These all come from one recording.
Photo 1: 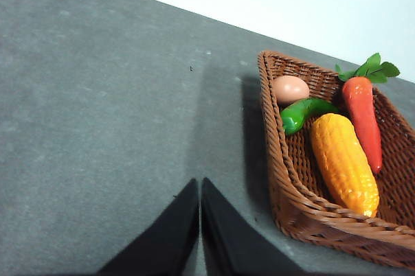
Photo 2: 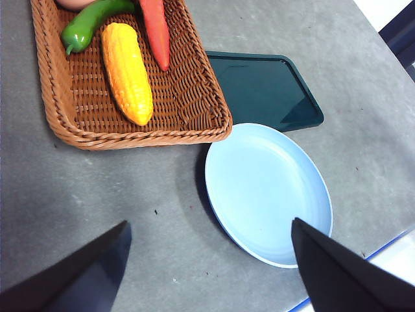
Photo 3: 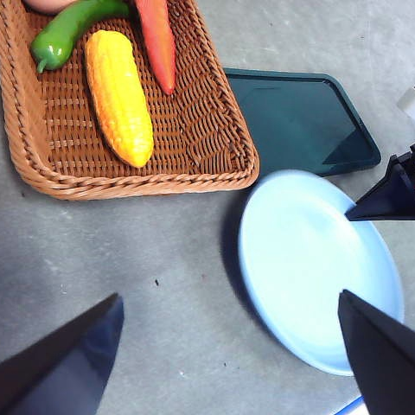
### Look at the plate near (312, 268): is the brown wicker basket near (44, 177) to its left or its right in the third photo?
left

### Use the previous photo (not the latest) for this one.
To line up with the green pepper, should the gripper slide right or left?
left

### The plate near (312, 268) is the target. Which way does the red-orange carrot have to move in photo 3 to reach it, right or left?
right

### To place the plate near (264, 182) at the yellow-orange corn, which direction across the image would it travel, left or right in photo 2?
left

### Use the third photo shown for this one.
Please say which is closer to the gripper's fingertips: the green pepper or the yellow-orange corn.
yellow-orange corn

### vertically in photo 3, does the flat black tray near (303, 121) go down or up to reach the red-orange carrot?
up

